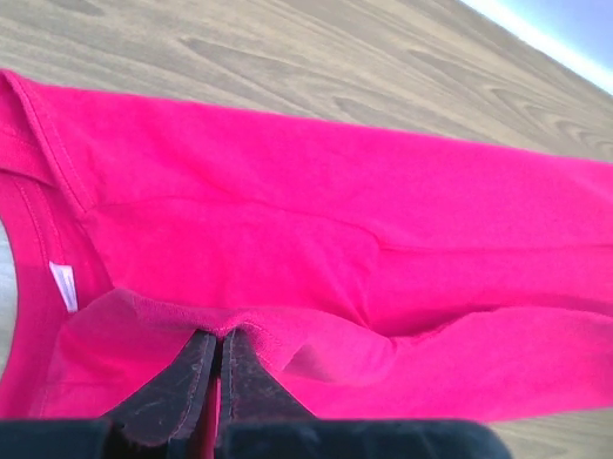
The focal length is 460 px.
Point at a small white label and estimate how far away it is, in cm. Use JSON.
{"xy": [64, 272], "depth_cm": 25.4}
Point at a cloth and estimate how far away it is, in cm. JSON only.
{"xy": [405, 274], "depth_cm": 36.2}
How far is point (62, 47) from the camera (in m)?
0.273
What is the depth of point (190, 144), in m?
0.293
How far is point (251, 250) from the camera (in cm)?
31.0
